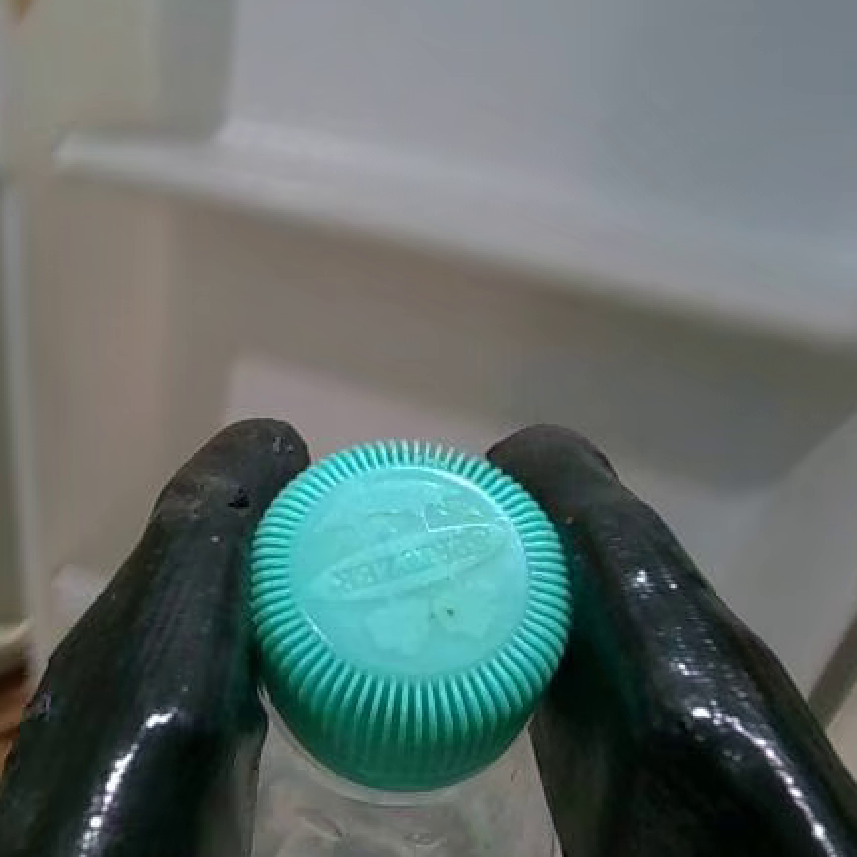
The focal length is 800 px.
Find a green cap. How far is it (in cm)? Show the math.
Location: (408, 604)
Opposite edges: (409, 444), (409, 788)
Size in the image = 788 - 444 = 344 px
Real size: about 3.3 cm
Depth = focal length * real size / size in the image = 800 * 3.3 / 344 = 7.7 cm
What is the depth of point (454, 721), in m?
0.07
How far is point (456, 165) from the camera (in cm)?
30.8
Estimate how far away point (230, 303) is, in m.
0.39
